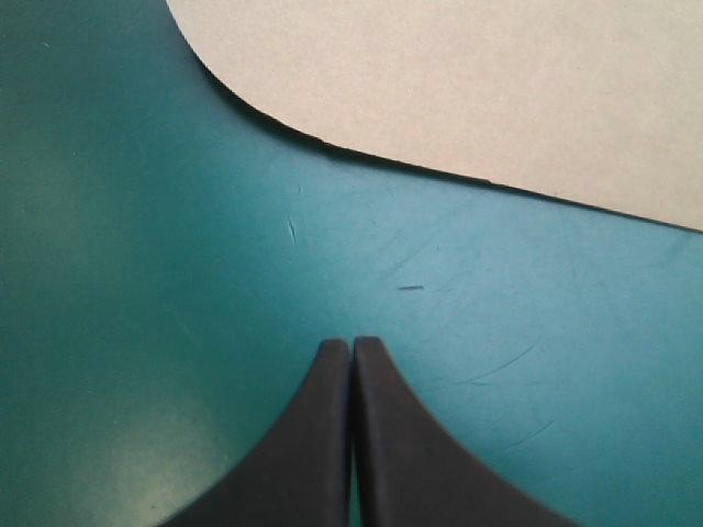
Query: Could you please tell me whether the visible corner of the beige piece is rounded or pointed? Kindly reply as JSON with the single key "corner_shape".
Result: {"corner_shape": "rounded"}
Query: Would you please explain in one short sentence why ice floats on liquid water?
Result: Ice floats because it is less dense than liquid water.
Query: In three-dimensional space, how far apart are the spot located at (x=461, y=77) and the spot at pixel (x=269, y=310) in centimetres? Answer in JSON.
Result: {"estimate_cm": 11.9}
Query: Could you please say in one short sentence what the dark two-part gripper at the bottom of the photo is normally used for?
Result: It is normally used for grasping and holding objects.
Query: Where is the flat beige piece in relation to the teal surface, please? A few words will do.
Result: On the teal surface.
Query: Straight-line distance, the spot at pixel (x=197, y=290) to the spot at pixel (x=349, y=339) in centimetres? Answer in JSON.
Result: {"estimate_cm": 6.1}
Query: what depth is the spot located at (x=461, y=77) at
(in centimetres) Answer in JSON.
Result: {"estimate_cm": 21.8}
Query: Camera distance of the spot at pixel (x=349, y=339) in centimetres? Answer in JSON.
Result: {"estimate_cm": 19.7}
